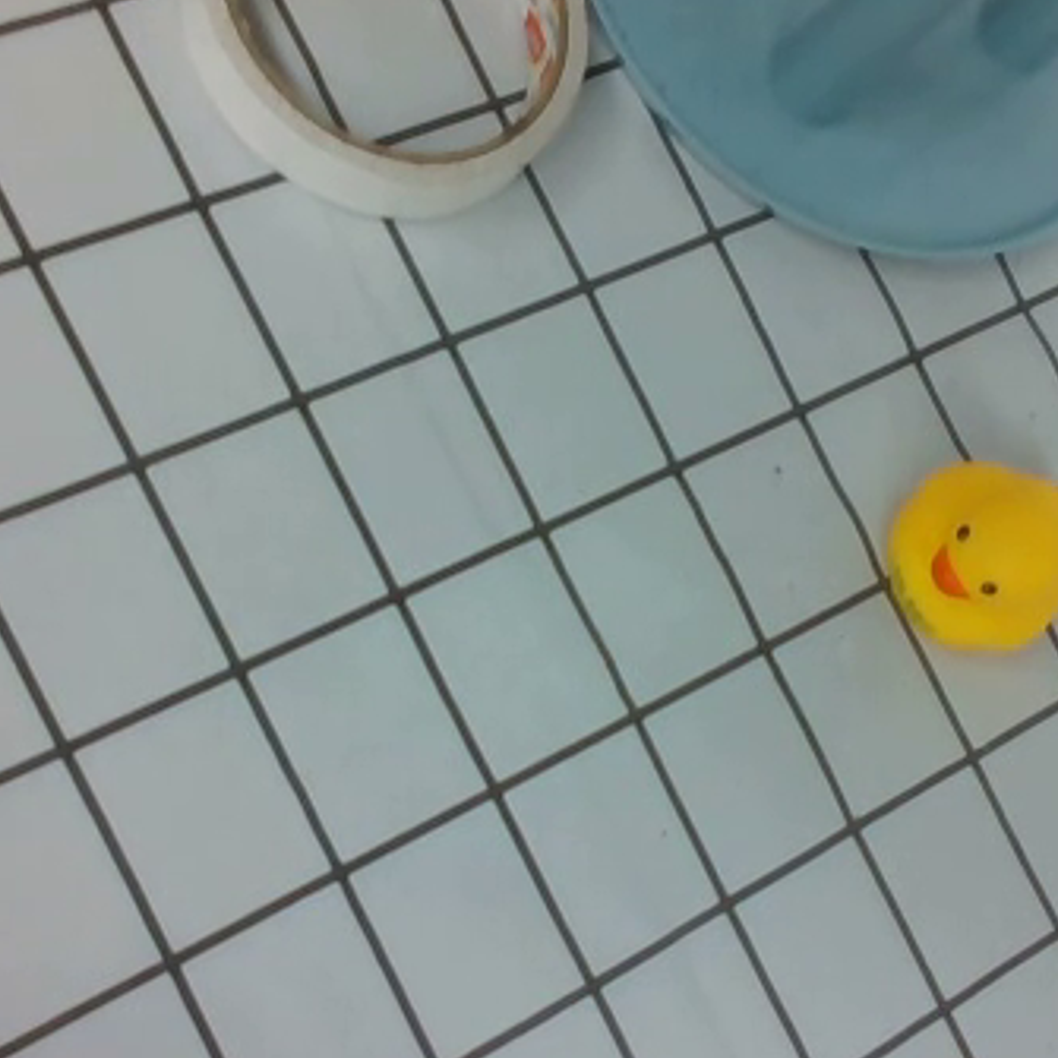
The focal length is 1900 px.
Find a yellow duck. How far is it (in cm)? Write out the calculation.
Pixel: (990, 541)
Opposite edges: (953, 645), (1011, 471)
Size in the image = √((1011 − 953)² + (645 − 471)²) = 183 px
Physical size ≈ 4.4 cm
Depth = focal length × physical size / size in the image = 1900 × 4.4 / 183 = 45.7 cm
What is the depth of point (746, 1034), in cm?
43.7
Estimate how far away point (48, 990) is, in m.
0.376
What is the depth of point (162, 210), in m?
0.416
